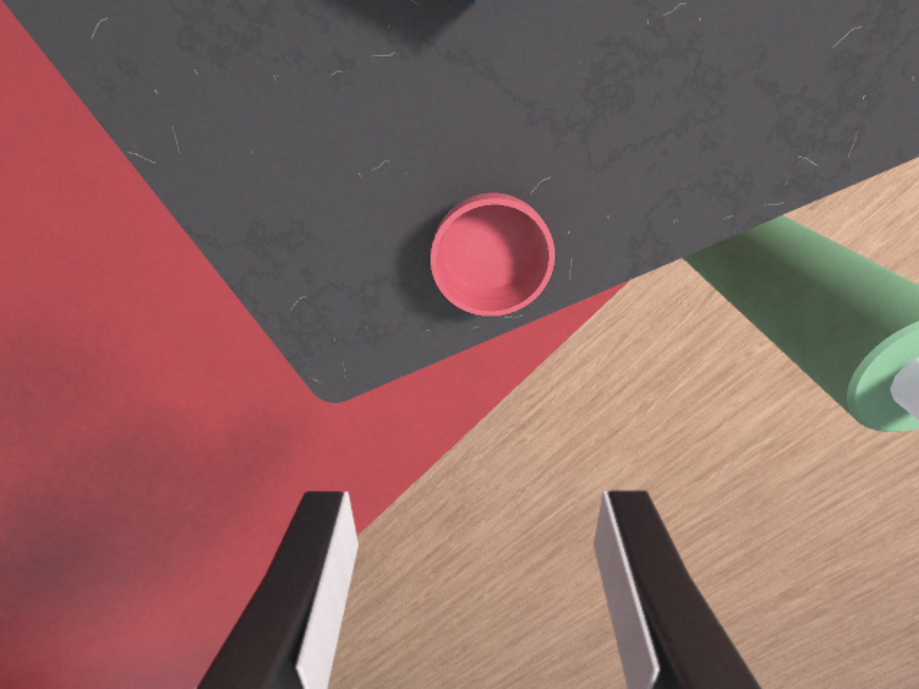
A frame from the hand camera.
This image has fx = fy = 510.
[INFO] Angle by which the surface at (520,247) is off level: 0°
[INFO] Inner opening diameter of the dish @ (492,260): 0.059 m
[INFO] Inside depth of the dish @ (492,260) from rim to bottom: 0.023 m
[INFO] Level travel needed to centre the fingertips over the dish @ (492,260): 0.015 m
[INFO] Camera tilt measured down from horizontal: 59°
